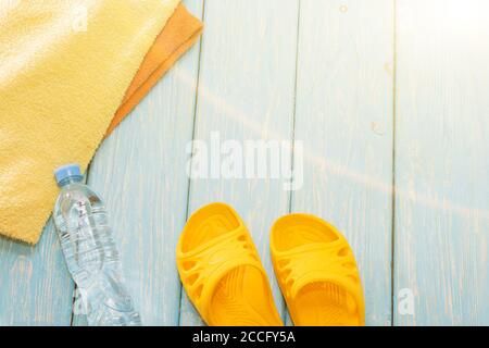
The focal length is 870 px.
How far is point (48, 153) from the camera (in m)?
1.04
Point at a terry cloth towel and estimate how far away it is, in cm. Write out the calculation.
Position in the image: (160, 59)
Endpoints: (107, 135), (191, 15)
Size in the image = √((191 − 107)² + (135 − 15)²) = 146 px
Real size ≈ 18.3 cm
Depth = focal length × real size / size in the image = 870 × 18.3 / 146 = 109.0 cm
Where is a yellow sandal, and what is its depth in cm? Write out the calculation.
Position in the image: (224, 270)
Endpoints: (197, 211), (250, 325)
Size in the image = √((250 − 197)² + (325 − 211)²) = 126 px
Real size ≈ 14.8 cm
Depth = focal length × real size / size in the image = 870 × 14.8 / 126 = 102.2 cm
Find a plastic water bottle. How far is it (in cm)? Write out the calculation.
Position in the image: (91, 252)
Endpoints: (63, 166), (115, 325)
Size in the image = √((115 − 63)² + (325 − 166)²) = 167 px
Real size ≈ 19.9 cm
Depth = focal length × real size / size in the image = 870 × 19.9 / 167 = 103.7 cm
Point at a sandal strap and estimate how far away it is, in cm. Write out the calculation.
Position in the image: (216, 264)
Endpoints: (187, 290), (250, 236)
Size in the image = √((250 − 187)² + (290 − 236)²) = 83 px
Real size ≈ 9.7 cm
Depth = focal length × real size / size in the image = 870 × 9.7 / 83 = 101.7 cm
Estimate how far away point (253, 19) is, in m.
1.11
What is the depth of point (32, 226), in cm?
102.3
